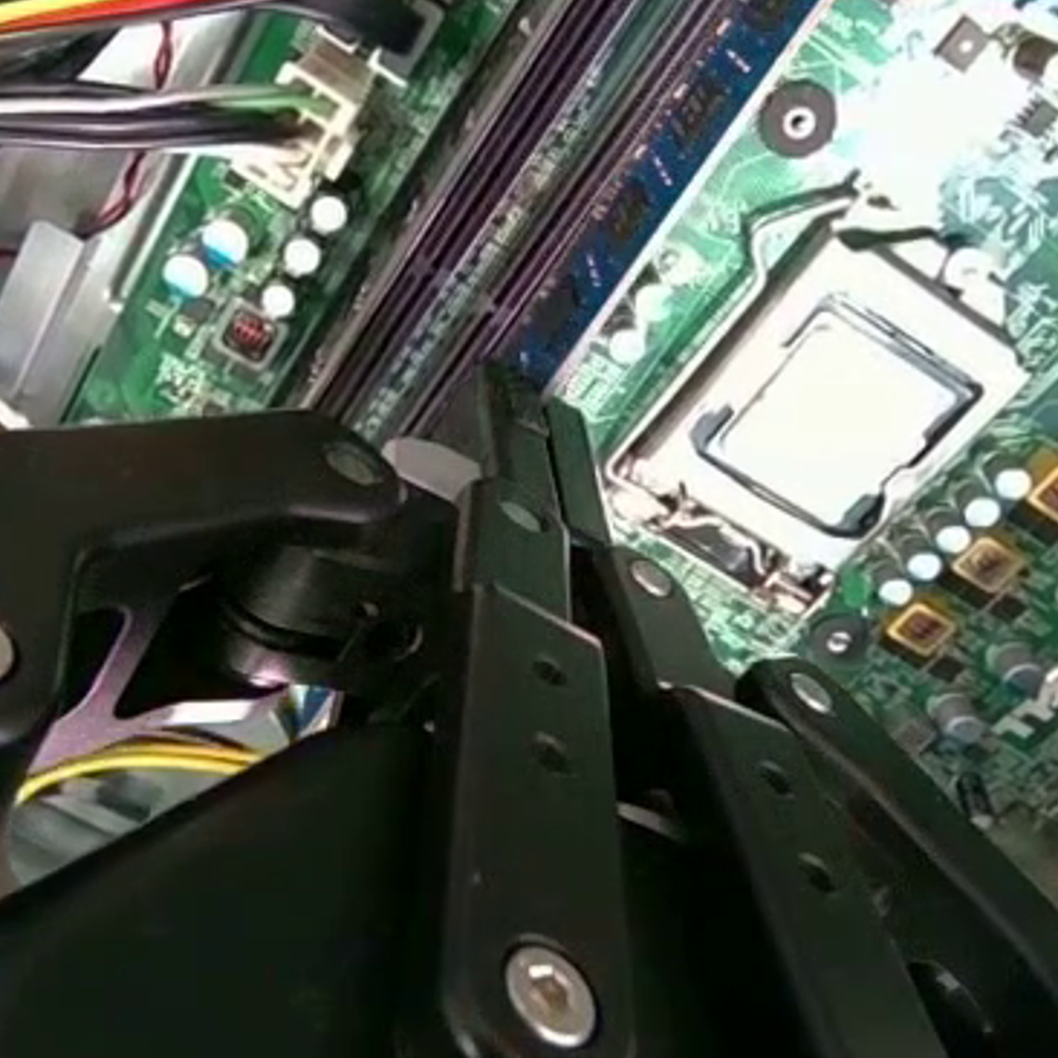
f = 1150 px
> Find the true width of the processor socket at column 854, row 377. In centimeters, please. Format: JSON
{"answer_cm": 6.5}
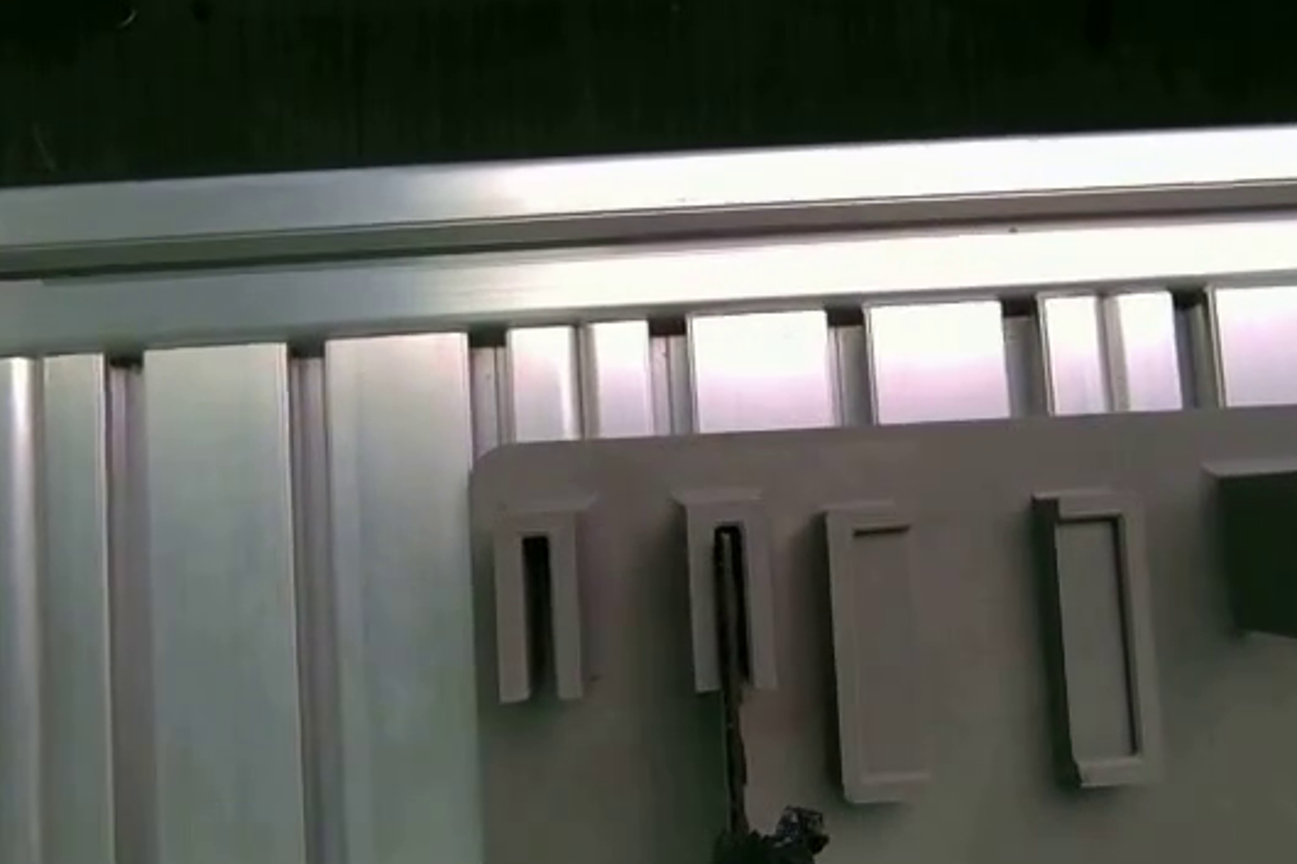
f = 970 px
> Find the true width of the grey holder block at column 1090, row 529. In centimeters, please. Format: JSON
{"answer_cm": 2.0}
